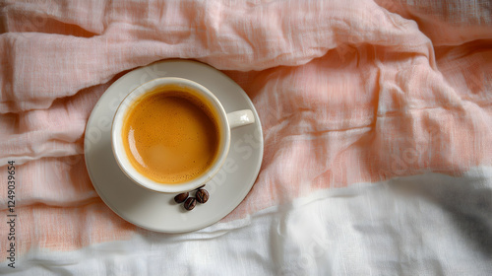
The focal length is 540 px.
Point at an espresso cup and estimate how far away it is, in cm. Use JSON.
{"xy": [172, 134], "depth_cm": 41.2}
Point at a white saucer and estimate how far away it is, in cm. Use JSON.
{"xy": [162, 203], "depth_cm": 41.1}
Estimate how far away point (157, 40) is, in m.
0.41
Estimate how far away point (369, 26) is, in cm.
40.9
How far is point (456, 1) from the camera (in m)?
0.41
